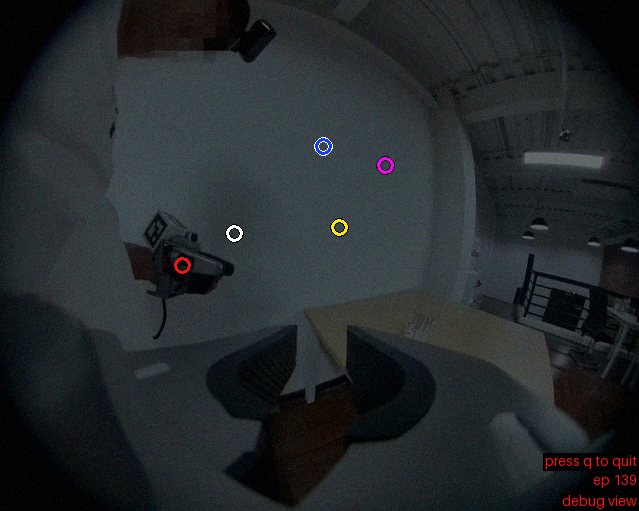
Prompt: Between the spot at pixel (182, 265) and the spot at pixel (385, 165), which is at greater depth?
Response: Looks like the spot at pixel (385, 165).

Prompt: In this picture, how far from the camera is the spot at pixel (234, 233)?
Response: Roughly 540 mm from the viewpoint.

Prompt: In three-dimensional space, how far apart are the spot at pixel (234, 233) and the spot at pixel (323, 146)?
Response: roughly 573 mm

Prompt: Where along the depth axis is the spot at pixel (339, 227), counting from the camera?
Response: The camera is 733 mm from the spot at pixel (339, 227).

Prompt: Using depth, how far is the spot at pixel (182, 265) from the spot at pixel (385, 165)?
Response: I get 1054 mm.

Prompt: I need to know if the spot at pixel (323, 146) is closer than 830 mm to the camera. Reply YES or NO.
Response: YES

